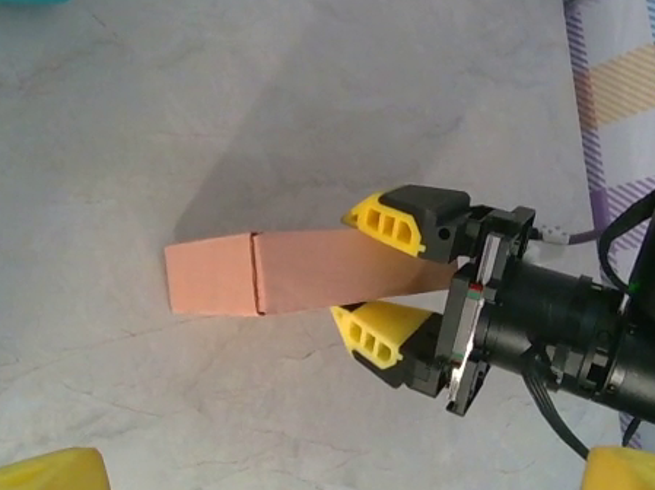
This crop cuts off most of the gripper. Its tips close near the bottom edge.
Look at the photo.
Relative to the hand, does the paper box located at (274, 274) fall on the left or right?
Left.
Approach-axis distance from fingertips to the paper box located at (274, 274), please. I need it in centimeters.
About 17.6 cm, forward only.
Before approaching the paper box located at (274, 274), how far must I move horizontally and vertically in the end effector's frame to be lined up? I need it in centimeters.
Move 3.2 cm to the left and 5.3 cm down.
